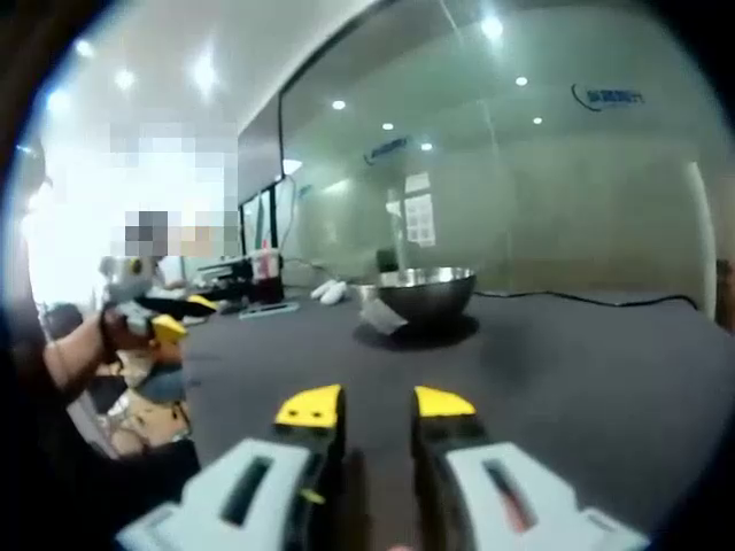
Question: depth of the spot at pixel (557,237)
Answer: ~48.5 centimetres

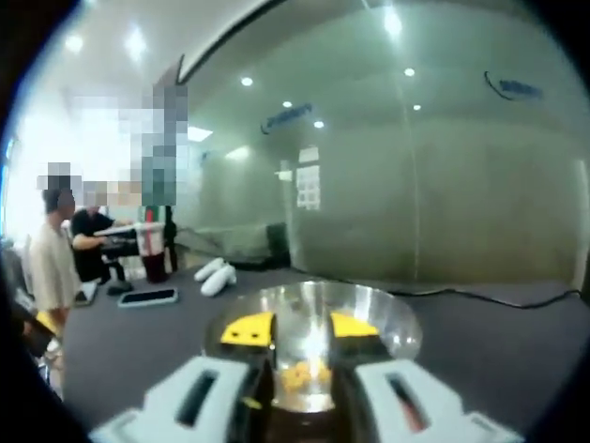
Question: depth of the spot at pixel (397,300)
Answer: ~17.7 centimetres

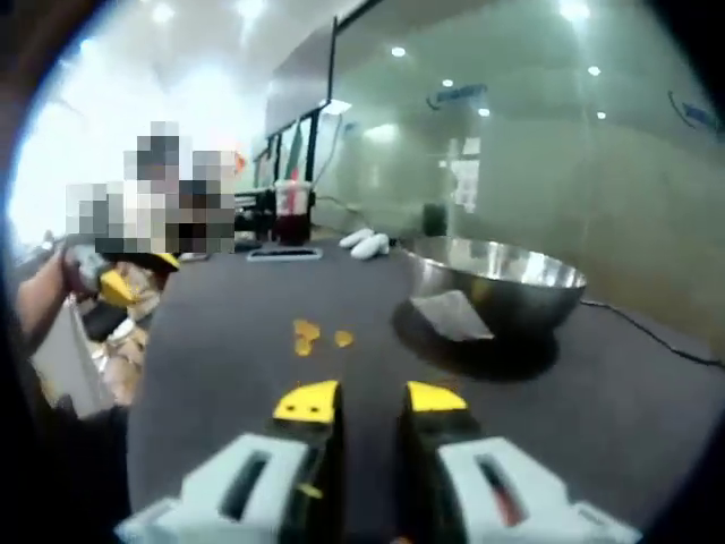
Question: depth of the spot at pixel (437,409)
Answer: ~8.0 centimetres

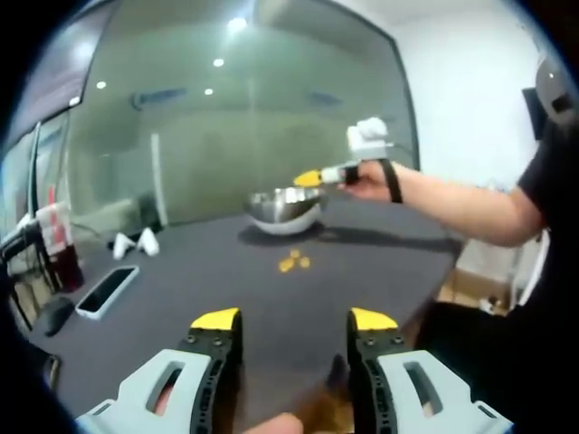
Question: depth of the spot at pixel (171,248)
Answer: ~39.5 centimetres

